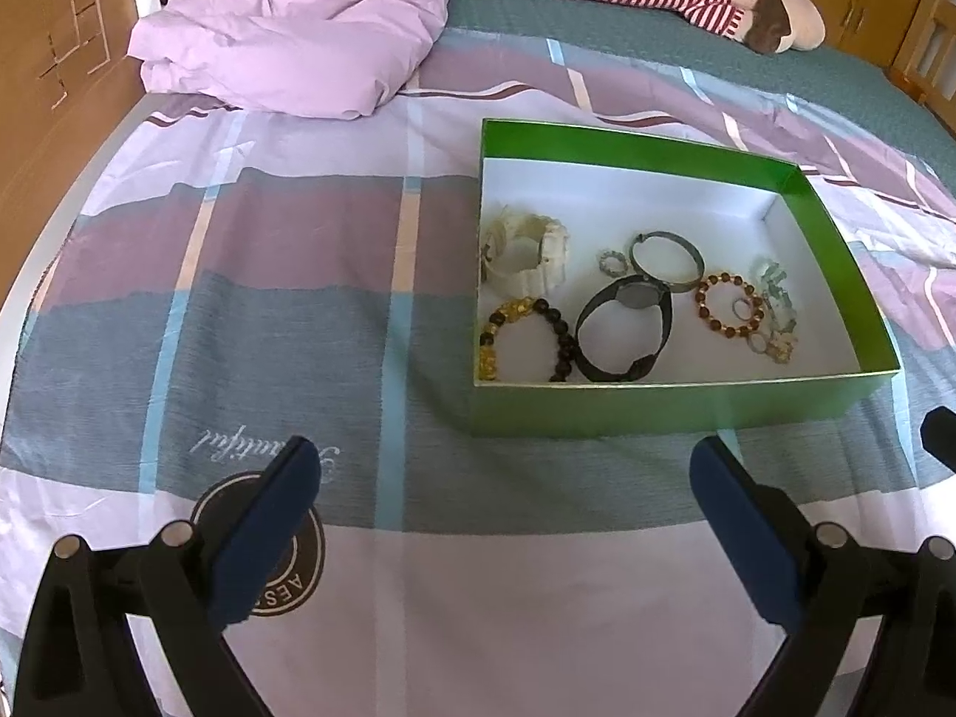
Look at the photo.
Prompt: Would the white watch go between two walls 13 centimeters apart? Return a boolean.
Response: true

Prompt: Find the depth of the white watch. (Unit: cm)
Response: 28.5

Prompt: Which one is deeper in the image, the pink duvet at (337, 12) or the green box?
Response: pink duvet

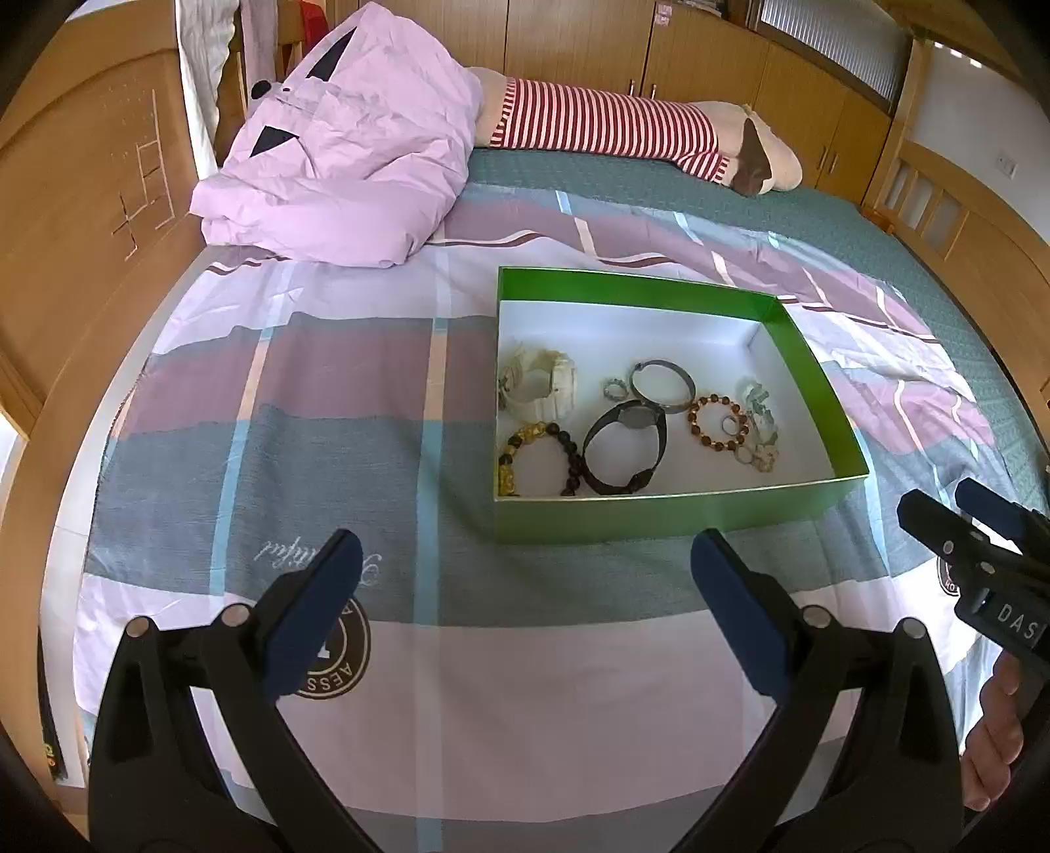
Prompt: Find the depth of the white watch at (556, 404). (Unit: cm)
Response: 29.3

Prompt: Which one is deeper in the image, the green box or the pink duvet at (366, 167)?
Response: pink duvet

